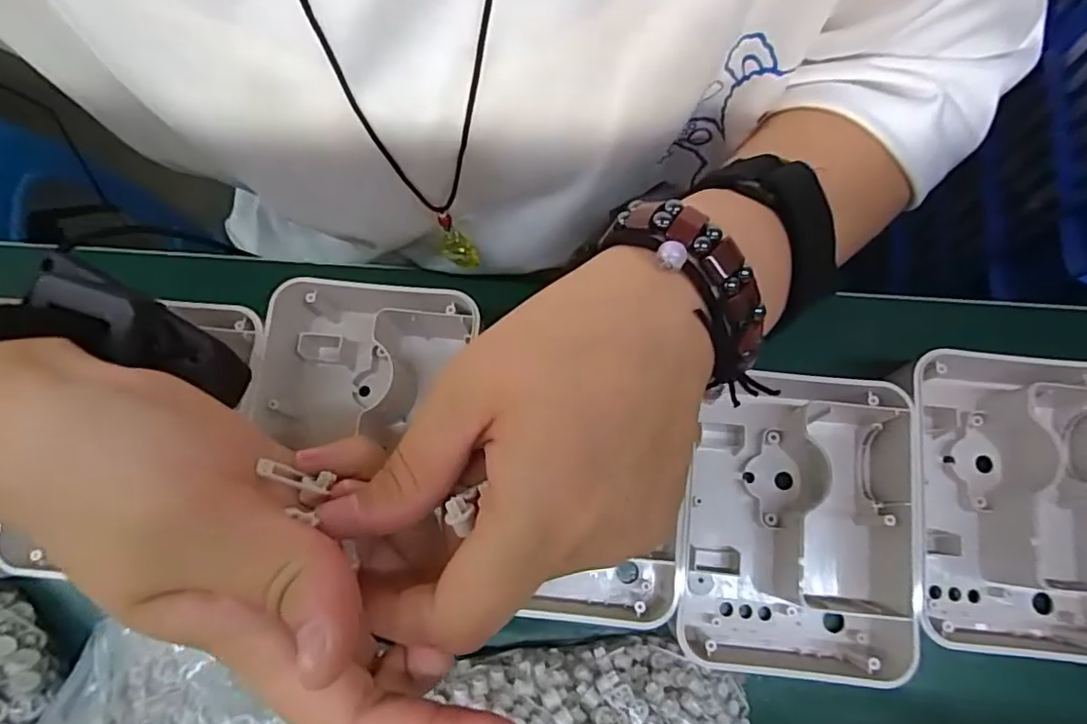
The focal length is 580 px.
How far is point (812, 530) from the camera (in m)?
0.246
